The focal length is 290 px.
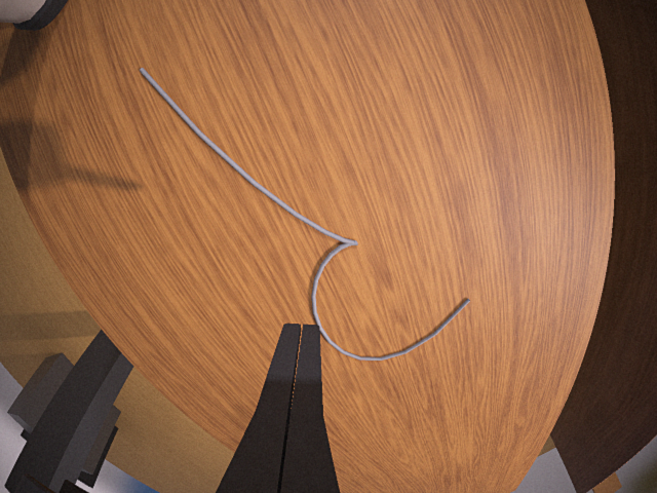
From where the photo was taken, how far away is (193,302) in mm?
233

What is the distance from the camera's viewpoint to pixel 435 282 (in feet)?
0.743

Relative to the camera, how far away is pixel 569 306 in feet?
0.813

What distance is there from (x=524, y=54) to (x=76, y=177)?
363 mm

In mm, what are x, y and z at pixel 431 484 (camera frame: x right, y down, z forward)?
(234, 538, 481)

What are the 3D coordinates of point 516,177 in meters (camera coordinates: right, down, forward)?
(0.143, -0.053, 0.186)

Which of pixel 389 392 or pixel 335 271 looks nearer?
pixel 335 271

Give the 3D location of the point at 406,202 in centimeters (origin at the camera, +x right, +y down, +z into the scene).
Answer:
(5.4, -3.0, 19.6)

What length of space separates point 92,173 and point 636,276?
821mm

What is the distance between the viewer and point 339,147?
0.588 feet

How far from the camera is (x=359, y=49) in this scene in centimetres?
15.1

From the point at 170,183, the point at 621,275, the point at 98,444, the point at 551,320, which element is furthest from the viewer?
the point at 98,444

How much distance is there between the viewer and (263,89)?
0.530ft

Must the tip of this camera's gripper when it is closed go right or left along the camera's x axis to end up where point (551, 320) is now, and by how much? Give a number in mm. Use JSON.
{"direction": "right", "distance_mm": 262}

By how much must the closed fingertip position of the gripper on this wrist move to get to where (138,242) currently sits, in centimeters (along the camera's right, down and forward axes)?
(-14.7, -3.6, 9.1)

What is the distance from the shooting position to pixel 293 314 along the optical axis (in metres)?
0.238

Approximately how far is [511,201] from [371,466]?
0.463 m

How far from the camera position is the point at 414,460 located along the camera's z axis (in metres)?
0.395

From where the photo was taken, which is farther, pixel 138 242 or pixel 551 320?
pixel 551 320

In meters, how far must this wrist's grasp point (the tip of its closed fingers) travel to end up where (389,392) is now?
0.232

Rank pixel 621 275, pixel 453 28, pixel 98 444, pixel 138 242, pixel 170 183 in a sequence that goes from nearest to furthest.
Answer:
pixel 453 28 → pixel 170 183 → pixel 138 242 → pixel 621 275 → pixel 98 444

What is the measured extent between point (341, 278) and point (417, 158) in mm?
105

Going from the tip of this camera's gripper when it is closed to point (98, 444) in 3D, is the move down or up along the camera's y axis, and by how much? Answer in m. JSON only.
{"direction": "down", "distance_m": 1.466}

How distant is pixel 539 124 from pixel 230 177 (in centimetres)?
23.0

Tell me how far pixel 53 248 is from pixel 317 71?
30.1 cm

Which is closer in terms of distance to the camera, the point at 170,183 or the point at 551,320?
the point at 170,183

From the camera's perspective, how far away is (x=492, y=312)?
0.244 m
